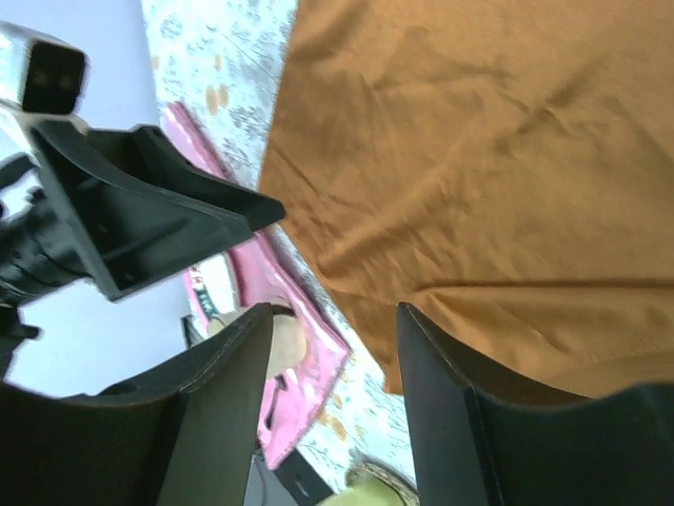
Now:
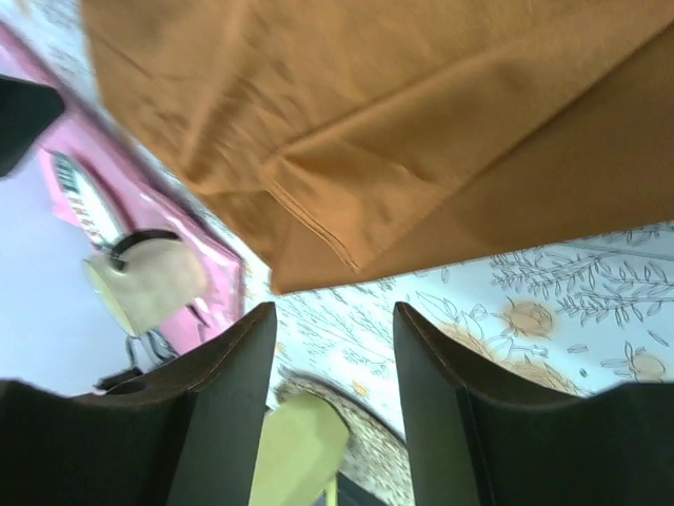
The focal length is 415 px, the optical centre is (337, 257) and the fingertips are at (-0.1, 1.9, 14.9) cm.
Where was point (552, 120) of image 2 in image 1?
out of view
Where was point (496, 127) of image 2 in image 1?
[632, 337]
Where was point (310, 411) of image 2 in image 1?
[382, 501]
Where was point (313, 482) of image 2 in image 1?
out of view
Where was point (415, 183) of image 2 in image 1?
[547, 348]
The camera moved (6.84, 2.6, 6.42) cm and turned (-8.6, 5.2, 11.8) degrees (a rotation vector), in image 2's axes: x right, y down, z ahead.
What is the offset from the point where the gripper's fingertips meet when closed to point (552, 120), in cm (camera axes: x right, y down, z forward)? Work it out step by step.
In image 1: out of view, so can't triangulate
Depth by eye ≈ 13.5 cm
Right of the camera = (x - centre x) × depth / focal length = (552 - 337) × 13.5 / 415 = 7.0 cm
Down from the camera = (y - centre y) × depth / focal length = (120 - 257) × 13.5 / 415 = -4.5 cm
From the fingertips = (right, down, depth) - fingertips = (7.0, -4.5, 13.5) - (-0.1, 1.9, 14.9) = (7.1, -6.4, -1.4) cm
If I closed now, would that point be between the fingertips? no
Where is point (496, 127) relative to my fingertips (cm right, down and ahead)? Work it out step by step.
In image 1: (632, 337)
Lens distortion: small
With the camera's turn undone = (632, 337) rotated by (8.6, -5.2, -11.8) degrees = (580, 217)
Parallax in y = 217 - 127 = 90 px
Pixels from centre = 217 - 257 = -40 px
Depth = (focal length × move down - pixels from centre × move ahead) / parallax = (415 × 2.6 - (-40) × 6.42) / 90 = (1079 - (-256.8)) / 90 = 1335.8 / 90 = 14.8 cm
Right of the camera = (x - centre x) × depth / focal length = (496 - 337) × 14.8 / 415 = 5.7 cm
Down from the camera = (y - centre y) × depth / focal length = (127 - 257) × 14.8 / 415 = -4.6 cm
From the fingertips = (right, down, depth) - fingertips = (5.7, -4.6, 14.8) - (-0.1, 1.9, 14.9) = (5.8, -6.5, -0.1) cm
If I closed now, would that point be between the fingertips? no
